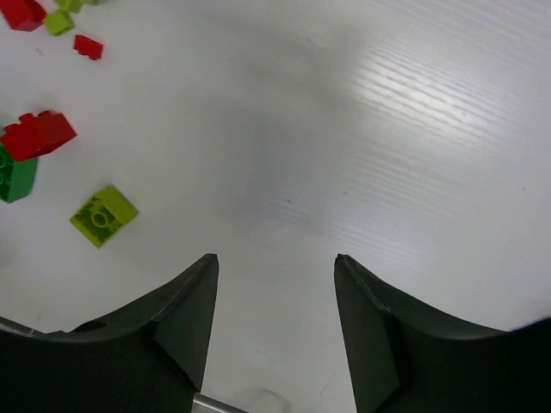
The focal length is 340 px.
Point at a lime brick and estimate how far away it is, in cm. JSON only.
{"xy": [104, 215], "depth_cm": 25.4}
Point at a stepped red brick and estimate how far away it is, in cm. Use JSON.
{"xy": [39, 135], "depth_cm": 22.7}
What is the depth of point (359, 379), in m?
0.106
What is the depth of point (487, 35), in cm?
19.4
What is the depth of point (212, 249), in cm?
27.7
